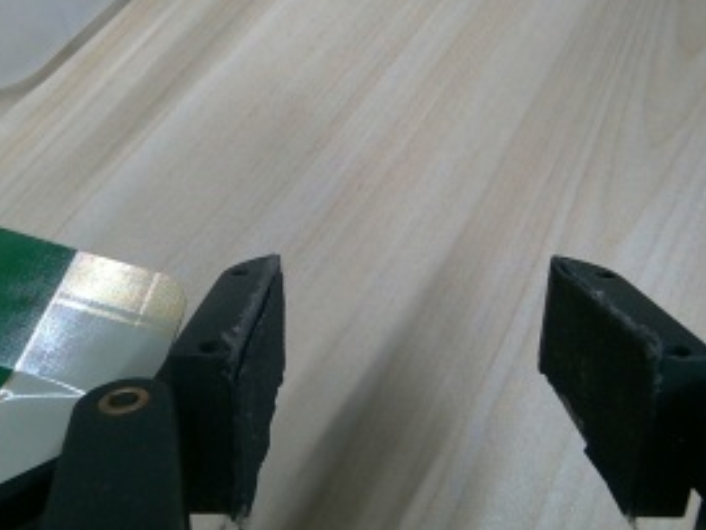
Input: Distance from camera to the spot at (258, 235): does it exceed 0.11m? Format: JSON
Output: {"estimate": true}
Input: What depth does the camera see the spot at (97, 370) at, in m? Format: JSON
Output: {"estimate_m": 0.123}
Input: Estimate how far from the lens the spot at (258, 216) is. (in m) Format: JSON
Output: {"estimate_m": 0.144}
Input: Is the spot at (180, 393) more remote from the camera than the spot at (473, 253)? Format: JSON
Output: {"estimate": false}
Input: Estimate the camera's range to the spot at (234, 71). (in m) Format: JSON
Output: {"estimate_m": 0.159}
